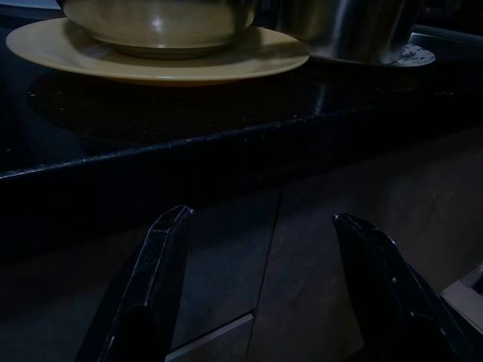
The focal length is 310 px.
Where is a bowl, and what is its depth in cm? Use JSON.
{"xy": [176, 29], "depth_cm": 21.2}
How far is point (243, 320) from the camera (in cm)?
34.1
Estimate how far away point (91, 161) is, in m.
0.139
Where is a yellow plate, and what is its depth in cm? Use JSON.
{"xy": [54, 43], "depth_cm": 22.4}
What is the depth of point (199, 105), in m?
0.199
